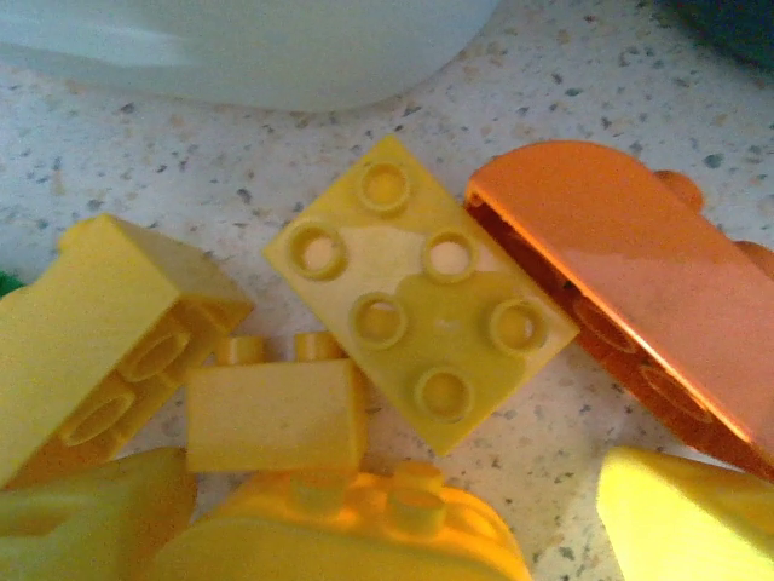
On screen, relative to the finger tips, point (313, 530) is lower.
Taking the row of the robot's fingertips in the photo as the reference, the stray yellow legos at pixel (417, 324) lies above it.
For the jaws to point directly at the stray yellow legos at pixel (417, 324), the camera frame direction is up.
